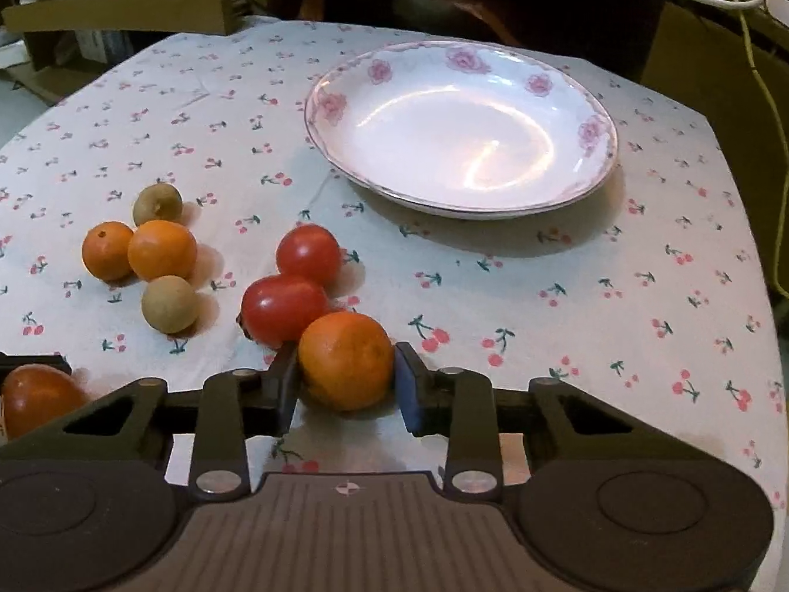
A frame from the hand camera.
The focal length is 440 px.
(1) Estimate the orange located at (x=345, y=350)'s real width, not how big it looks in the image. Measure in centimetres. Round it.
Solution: About 3 cm
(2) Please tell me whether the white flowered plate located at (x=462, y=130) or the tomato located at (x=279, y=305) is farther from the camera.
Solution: The white flowered plate
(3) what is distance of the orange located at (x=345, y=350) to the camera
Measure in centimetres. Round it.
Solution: About 13 cm
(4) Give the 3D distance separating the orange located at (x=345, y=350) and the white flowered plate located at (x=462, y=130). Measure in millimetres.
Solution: About 182 mm
